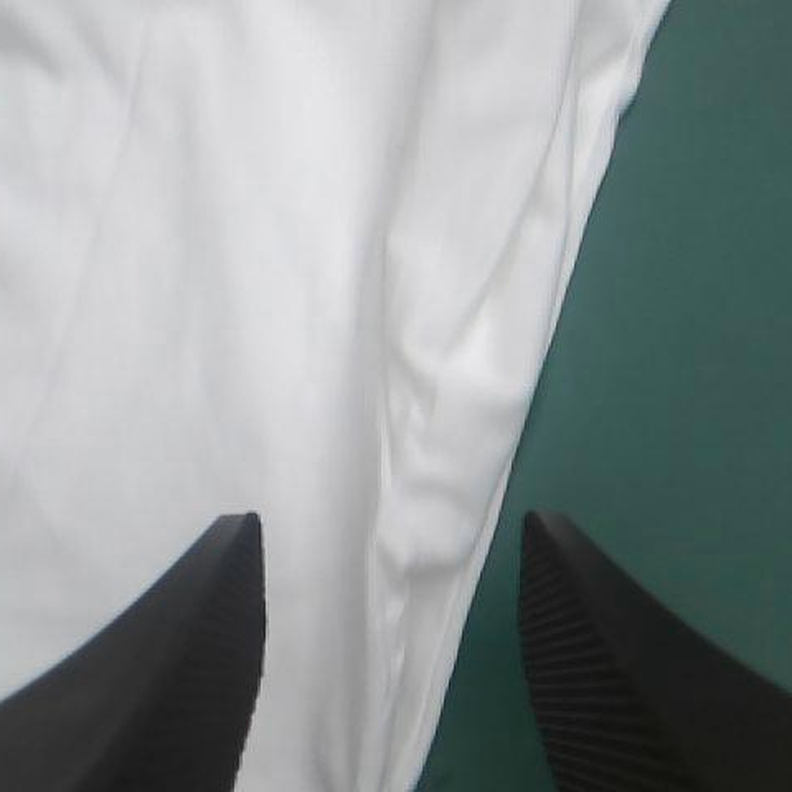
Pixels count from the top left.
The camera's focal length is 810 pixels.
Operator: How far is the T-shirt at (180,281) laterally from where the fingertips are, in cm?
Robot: 7.1 cm to the left
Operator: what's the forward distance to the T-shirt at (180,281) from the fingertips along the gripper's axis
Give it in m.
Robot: 0.177 m
